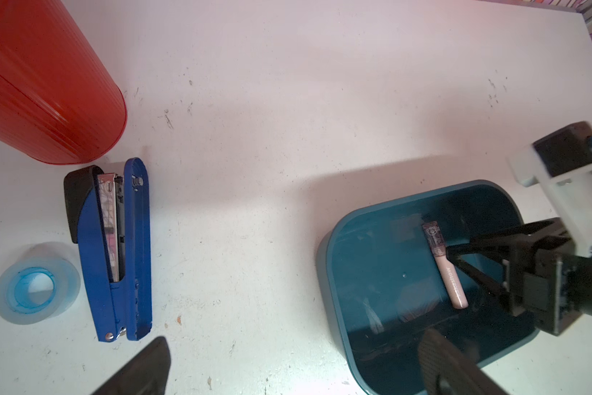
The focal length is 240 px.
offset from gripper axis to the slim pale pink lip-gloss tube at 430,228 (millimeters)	right: 186 and down: 68
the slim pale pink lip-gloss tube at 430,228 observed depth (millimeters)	311
